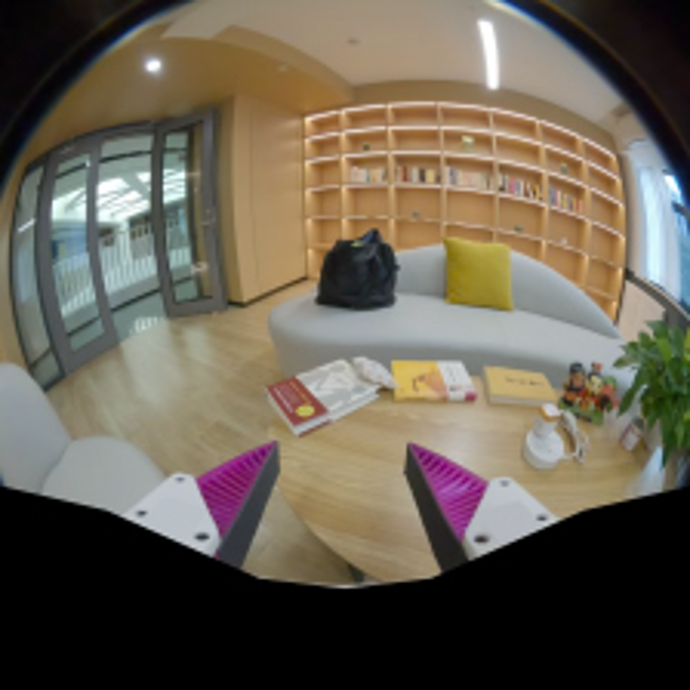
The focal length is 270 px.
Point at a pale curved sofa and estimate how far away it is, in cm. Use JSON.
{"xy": [432, 315], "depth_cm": 117.4}
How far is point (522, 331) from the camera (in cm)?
103.0
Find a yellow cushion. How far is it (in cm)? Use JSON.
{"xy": [478, 272], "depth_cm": 125.6}
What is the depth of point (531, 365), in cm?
87.9
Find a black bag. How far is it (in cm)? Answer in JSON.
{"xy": [358, 272], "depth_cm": 112.9}
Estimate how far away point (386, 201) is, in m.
2.693
